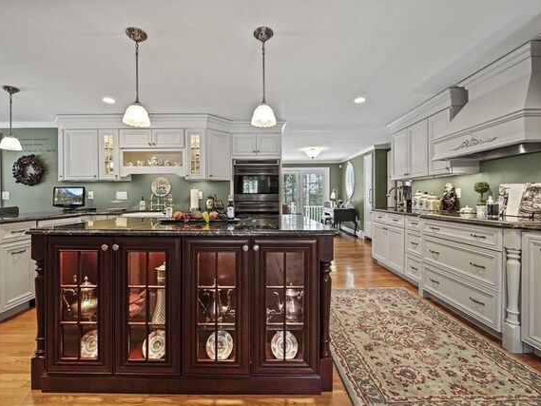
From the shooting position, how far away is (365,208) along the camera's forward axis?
7.78 meters

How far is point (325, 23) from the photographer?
7.13 ft

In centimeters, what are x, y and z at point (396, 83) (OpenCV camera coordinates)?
(144, -136, 330)

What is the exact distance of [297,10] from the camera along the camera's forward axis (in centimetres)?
202

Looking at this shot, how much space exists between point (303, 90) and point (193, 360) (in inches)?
120

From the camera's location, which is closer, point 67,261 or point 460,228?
point 67,261

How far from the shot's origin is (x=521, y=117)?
2.39 m

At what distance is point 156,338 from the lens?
1714mm

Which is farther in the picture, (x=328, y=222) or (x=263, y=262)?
(x=328, y=222)

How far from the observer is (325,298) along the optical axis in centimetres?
168

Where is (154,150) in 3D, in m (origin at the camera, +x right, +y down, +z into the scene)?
(-1.92, -0.86, 4.67)

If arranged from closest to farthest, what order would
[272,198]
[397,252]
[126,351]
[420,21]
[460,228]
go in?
[126,351] → [420,21] → [460,228] → [397,252] → [272,198]

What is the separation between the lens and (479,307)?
2.44 metres

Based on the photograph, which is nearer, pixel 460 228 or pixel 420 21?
pixel 420 21

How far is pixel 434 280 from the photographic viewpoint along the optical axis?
3.08 m

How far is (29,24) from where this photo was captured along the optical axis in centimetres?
213

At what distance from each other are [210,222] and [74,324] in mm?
1037

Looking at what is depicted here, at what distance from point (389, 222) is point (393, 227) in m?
0.14

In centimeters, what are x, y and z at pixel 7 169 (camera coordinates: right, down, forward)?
(-453, -57, 480)

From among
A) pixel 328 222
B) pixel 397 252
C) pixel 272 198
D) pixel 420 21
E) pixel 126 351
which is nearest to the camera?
pixel 126 351

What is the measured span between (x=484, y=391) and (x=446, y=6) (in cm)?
248

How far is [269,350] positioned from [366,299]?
6.13 ft

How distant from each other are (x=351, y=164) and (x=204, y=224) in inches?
301
